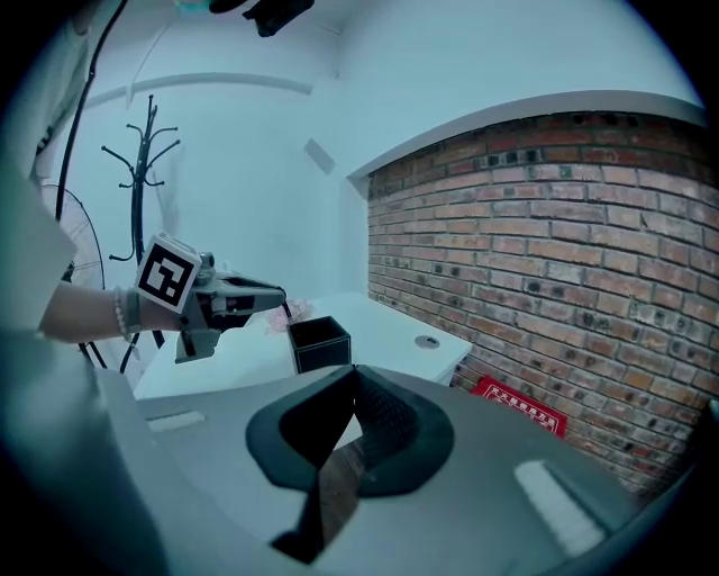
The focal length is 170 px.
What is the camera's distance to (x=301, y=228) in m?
0.952

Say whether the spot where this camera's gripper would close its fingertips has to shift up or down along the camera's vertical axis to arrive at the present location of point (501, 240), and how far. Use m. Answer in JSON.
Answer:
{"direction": "up", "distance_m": 0.193}

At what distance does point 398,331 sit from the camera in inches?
18.84

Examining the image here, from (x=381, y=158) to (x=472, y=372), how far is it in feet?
3.341

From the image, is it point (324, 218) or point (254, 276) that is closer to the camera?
point (254, 276)

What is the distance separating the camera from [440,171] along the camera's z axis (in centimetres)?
57.5

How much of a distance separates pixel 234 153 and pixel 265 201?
0.341 metres

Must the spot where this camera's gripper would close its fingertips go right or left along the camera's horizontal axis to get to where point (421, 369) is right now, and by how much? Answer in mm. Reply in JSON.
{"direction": "right", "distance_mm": 141}

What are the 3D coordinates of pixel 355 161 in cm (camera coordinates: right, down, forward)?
(-1.4, -65.6, 80.0)

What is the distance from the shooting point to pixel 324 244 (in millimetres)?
1041

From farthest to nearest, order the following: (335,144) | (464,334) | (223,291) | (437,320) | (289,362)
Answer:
(335,144) → (437,320) → (464,334) → (289,362) → (223,291)

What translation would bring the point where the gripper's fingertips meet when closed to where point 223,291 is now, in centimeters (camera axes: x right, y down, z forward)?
(-14.8, -4.3, 5.9)

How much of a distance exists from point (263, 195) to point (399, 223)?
2.462 feet

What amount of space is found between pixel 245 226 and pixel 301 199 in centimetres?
35.4

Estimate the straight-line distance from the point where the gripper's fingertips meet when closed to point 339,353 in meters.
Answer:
0.153

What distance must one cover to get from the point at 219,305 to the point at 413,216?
776mm

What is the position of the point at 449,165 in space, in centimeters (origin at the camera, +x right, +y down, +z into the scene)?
(35.7, -45.7, 53.7)

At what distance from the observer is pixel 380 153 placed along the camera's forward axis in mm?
652

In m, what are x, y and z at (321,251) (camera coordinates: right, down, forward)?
(-0.228, -0.200, 1.042)

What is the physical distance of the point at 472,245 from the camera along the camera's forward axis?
53.4cm

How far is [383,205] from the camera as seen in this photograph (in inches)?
34.61

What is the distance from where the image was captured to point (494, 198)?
43.7 cm

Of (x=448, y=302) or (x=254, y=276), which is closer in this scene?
(x=448, y=302)

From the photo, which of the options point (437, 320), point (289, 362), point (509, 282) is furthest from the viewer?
point (437, 320)

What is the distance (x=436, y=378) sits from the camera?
299 mm

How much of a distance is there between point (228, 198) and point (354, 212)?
706 mm

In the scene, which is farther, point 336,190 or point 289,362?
point 336,190
